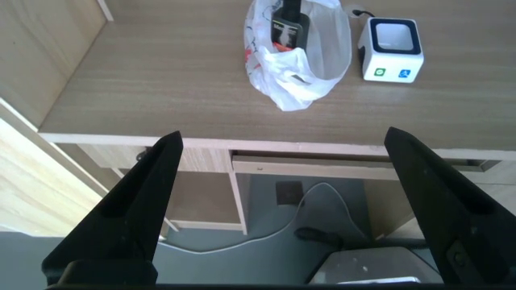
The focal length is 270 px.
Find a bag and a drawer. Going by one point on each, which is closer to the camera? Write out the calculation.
Bag: at (294, 76), depth ≈ 38.1 cm
Drawer: at (114, 156), depth ≈ 52.4 cm
Compare the depths: 38.1 < 52.4
Answer: bag
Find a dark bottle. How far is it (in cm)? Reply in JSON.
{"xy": [291, 21], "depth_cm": 45.0}
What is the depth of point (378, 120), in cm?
46.4
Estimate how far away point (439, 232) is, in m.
0.09
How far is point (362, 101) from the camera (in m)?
0.49
